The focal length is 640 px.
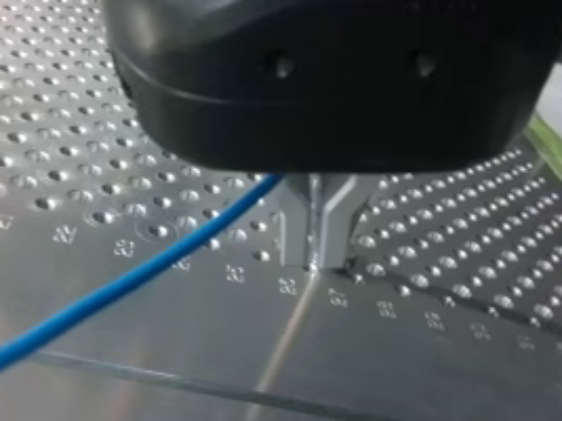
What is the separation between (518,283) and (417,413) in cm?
11.9

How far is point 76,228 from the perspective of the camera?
21.8cm

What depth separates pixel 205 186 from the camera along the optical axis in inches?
10.73

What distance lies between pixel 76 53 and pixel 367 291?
20.4 cm

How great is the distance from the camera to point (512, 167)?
1.405ft

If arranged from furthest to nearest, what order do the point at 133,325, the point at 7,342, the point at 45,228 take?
the point at 45,228, the point at 133,325, the point at 7,342

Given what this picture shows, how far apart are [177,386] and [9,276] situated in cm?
6.1

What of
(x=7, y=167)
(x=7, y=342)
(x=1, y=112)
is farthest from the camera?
(x=1, y=112)

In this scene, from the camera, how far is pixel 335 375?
0.202 meters

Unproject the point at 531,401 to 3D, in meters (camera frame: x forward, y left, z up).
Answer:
(0.227, -0.088, -0.067)

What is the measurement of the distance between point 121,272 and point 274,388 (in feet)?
0.206

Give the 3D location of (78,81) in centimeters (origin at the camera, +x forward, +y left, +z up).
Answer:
(31.6, 10.0, 6.4)

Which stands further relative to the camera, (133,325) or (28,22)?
(28,22)

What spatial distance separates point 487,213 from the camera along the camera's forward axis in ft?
1.151

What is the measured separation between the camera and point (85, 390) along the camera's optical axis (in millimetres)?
164

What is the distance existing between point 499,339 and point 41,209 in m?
0.179

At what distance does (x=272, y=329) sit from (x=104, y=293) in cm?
5.6

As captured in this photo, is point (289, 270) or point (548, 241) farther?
point (548, 241)

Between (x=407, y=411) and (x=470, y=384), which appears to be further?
(x=470, y=384)

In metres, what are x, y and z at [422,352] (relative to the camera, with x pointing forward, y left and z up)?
(0.227, -0.050, -0.050)

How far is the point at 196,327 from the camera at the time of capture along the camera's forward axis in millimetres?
198

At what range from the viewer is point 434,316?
24.9 centimetres

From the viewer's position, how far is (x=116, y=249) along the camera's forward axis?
21.6 cm
